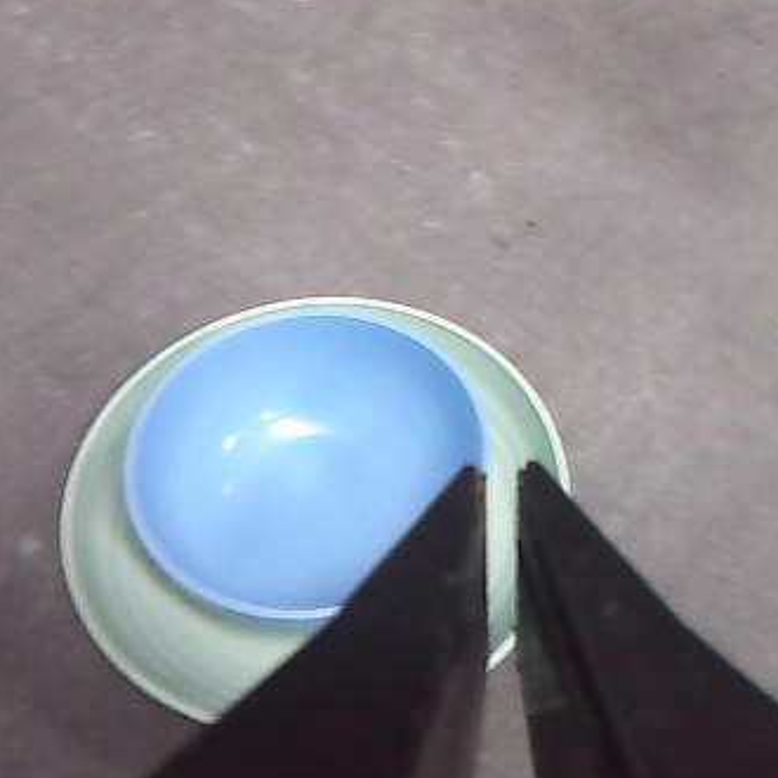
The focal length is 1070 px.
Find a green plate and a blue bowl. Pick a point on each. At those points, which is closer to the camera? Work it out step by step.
Green plate: at (194, 656), depth ≈ 38.2 cm
Blue bowl: at (300, 439), depth ≈ 46.1 cm
Depths: 38.2 < 46.1
Answer: green plate
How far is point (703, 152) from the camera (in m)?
0.646
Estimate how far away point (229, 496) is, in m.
0.438
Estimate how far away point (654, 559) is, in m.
0.451
